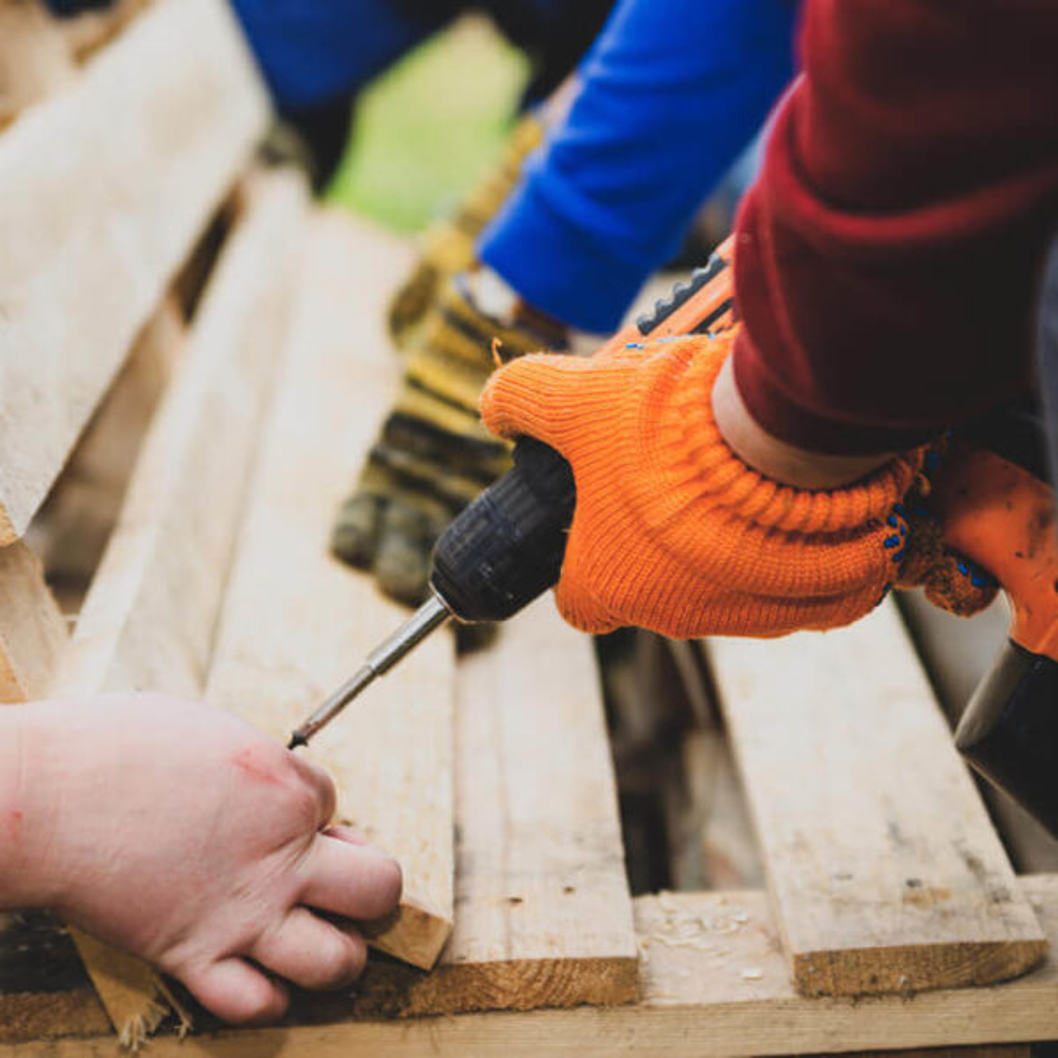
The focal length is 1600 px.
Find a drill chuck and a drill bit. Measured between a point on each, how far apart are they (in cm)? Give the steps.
Drill chuck: pixel (508, 538), depth ≈ 60.4 cm
Drill bit: pixel (376, 667), depth ≈ 63.7 cm
Offset in the image plane ≈ 7.4 cm
Depth offset = 63.7 - 60.4 = 3.3 cm
Straight-line distance = √(offset in the image plane² + depth offset²) = √(7.4² + 3.3²) = 8.1 cm
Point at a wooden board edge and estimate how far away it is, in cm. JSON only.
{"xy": [912, 963], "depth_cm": 64.8}
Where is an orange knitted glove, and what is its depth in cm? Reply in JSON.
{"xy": [693, 503], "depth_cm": 56.7}
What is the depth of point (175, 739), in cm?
58.8
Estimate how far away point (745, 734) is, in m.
0.761
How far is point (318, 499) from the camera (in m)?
0.852
